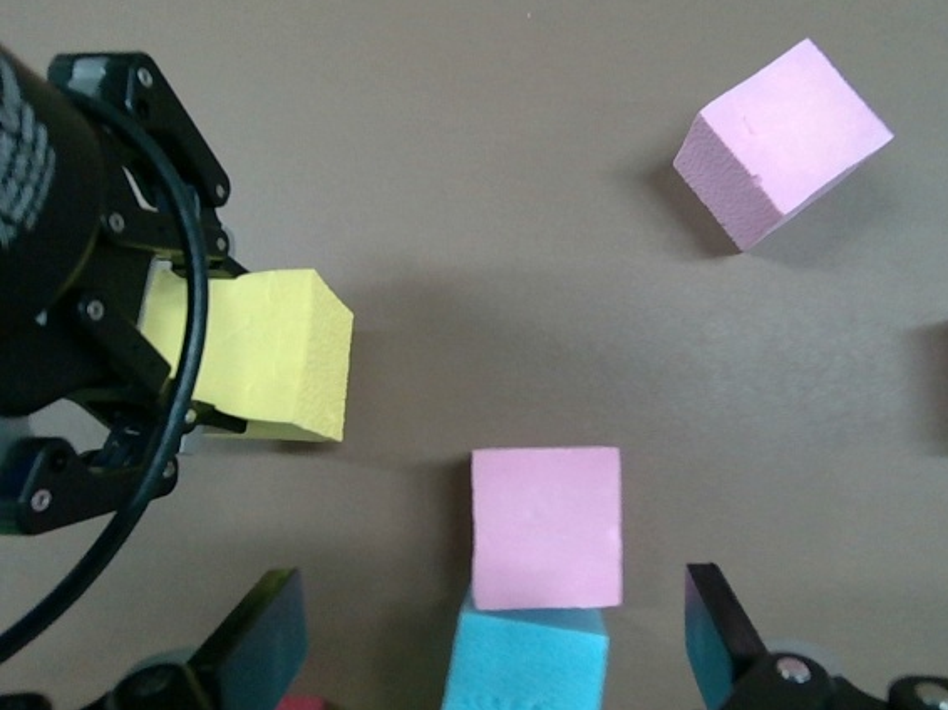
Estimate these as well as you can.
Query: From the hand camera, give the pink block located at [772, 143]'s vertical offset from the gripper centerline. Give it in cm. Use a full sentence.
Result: In the tool frame, the up-or-down offset from the tool line to the pink block located at [772, 143] is 13.0 cm up.
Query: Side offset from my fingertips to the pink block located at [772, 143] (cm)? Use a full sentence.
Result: The arm's lateral step to align the jaws with the pink block located at [772, 143] is 11.4 cm to the right.
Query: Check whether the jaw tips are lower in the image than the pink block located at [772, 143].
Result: Yes.
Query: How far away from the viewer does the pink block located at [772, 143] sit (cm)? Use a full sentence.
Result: The image puts the pink block located at [772, 143] at a depth of 28.2 cm.
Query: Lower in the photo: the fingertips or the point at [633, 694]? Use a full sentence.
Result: In the photo, the point at [633, 694] appears lower than the fingertips.
